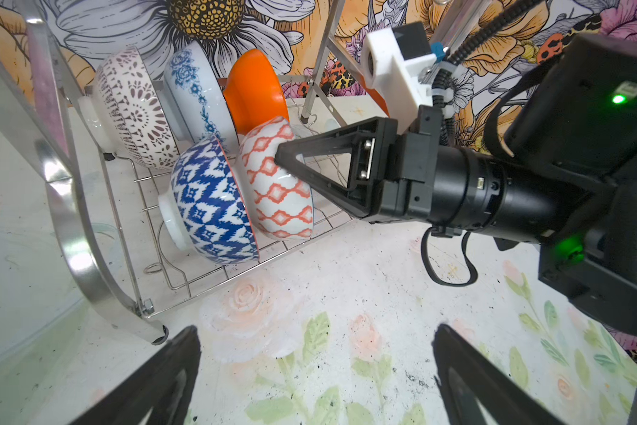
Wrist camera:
Operator: Move the end effector until it points at the dish rack at pixel (x=78, y=258) — how far in each direction, sideways and vertical?
Robot: Left: 12.6 cm and up: 0.7 cm.
Operator: Robot, how far are your fingertips from the orange-white bowl at pixel (x=277, y=191)?
Robot: About 11.5 cm.
Operator: Left or right: where is the blue-white bowl at pixel (x=210, y=206) relative to the jaws?
Robot: Left.
Operator: In the wrist cam view, is the blue-white bowl at pixel (x=210, y=206) up or down from where the gripper points, and by how much?
Robot: Up: 1.1 cm.
Operator: Is the blue-white bowl at pixel (x=210, y=206) still farther away than 5 cm along the line the tool tip is pointing?
Robot: Yes.
